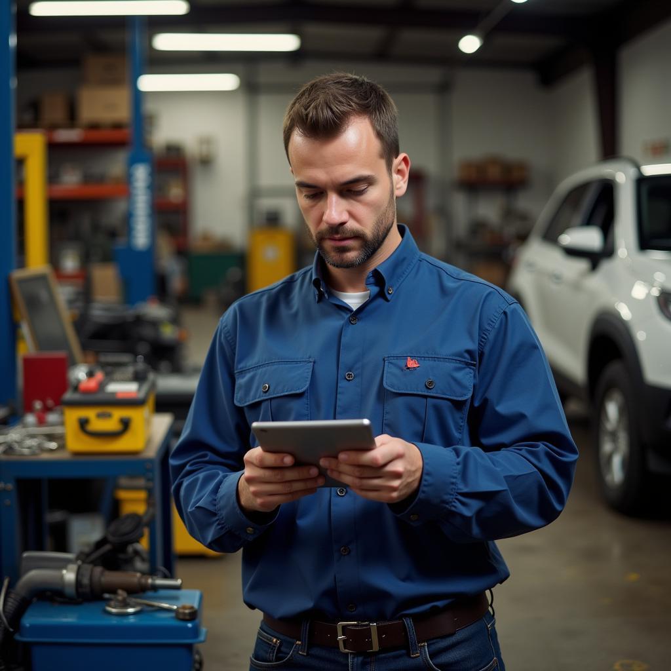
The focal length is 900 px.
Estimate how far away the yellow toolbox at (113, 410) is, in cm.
264.6
